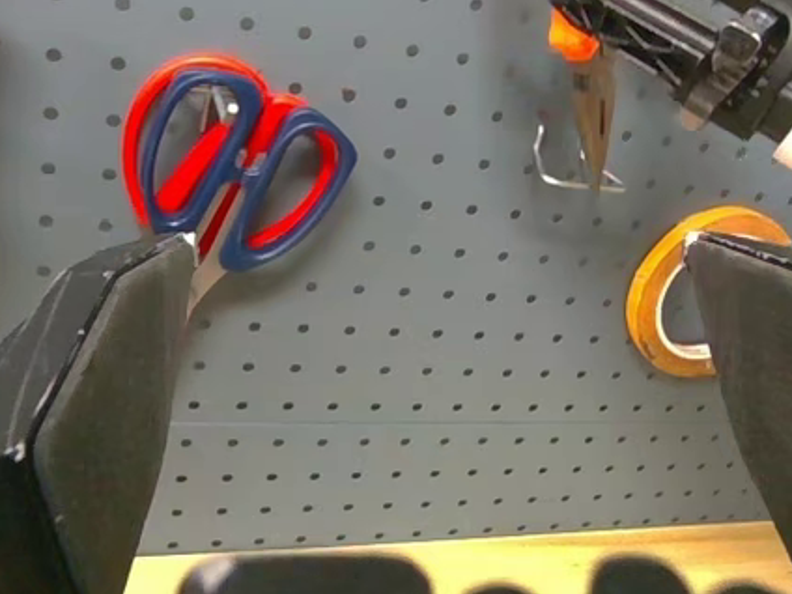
Q: If the goal is to get the scissors farther from the photo's vertical midline, should I tap its right or left side?
1: left
2: right
A: 2
Q: Moving rightward in the image from the yellow roll, is the gripper heading away from or toward the scissors?
1: away from
2: toward
A: 1
Q: Pushing a blind up over this picture from the bottom, which disappears first: the yellow roll or the scissors?
1: the scissors
2: the yellow roll
A: 2
